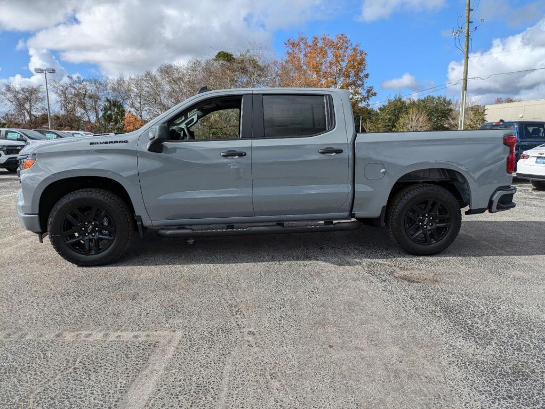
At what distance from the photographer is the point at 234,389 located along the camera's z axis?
7.14 feet

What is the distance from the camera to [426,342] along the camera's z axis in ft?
8.75

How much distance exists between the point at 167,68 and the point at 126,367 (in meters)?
24.6

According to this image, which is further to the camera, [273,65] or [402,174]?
[273,65]

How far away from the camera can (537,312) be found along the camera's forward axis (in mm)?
3107

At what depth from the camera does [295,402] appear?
2.07m

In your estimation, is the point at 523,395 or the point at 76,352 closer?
the point at 523,395

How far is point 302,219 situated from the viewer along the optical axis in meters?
4.38

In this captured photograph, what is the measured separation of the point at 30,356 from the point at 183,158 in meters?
2.28

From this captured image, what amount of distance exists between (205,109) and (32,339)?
294 centimetres

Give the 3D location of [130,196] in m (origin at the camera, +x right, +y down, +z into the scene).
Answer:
(-1.57, -0.09, 4.14)

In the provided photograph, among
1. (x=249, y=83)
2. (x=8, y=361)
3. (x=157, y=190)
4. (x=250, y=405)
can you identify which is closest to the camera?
(x=250, y=405)

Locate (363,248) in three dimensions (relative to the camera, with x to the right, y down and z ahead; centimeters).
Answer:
(118, 57, 489)

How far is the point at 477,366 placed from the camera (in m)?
2.39

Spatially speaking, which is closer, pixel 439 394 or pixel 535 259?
pixel 439 394

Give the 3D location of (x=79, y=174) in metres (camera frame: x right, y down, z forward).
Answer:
(-2.08, -0.32, 4.05)

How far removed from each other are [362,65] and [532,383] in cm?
2955

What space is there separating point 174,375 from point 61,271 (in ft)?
8.33

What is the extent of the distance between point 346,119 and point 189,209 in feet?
6.83

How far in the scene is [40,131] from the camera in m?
19.4

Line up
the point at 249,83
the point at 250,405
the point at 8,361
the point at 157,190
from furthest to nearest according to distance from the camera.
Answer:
the point at 249,83 → the point at 157,190 → the point at 8,361 → the point at 250,405

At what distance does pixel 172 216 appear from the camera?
424cm

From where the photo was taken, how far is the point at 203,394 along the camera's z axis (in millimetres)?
2145
